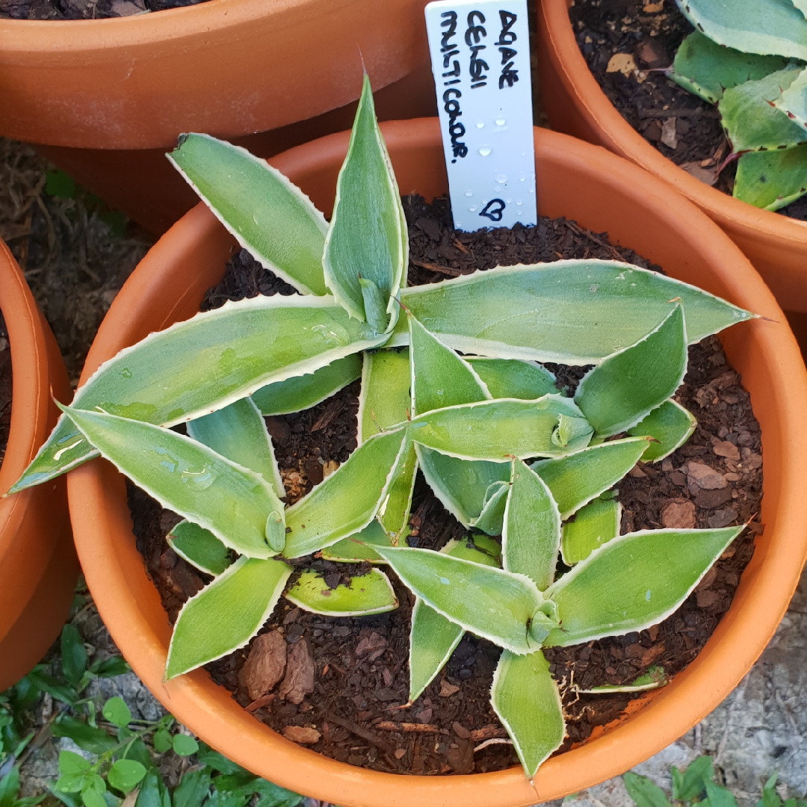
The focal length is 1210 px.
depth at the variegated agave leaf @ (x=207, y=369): 0.38 m
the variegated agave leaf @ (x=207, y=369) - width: 0.03 m
